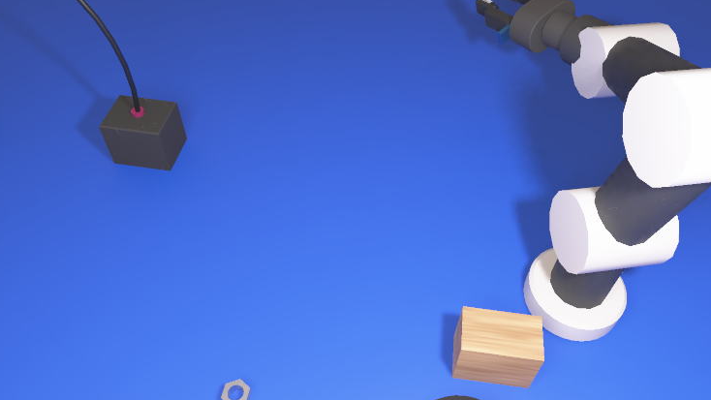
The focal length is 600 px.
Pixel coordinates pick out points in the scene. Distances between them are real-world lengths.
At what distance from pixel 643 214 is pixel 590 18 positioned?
0.33m

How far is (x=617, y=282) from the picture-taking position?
0.67 metres

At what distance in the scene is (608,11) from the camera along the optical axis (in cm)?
107.7

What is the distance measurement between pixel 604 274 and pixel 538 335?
0.299 ft

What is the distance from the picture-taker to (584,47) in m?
0.70

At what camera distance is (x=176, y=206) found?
0.77m

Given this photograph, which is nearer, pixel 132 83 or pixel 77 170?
pixel 132 83

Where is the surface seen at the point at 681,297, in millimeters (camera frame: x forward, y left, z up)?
(696, -385, -116)

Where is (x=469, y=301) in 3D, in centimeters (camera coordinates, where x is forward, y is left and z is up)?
(69.0, -13.2, -11.8)

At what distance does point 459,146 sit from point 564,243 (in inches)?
11.50

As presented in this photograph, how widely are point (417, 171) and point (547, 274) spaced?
0.759ft

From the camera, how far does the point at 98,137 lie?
2.794 ft

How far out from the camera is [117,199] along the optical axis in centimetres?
78.1

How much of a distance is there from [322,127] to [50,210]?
14.58 inches

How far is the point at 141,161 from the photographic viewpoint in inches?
31.66

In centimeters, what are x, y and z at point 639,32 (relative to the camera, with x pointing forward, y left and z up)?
(67.0, -32.5, 19.2)

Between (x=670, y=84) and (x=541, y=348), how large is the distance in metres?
0.29

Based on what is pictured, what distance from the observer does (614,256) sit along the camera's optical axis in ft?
1.80

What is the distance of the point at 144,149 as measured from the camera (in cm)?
78.5
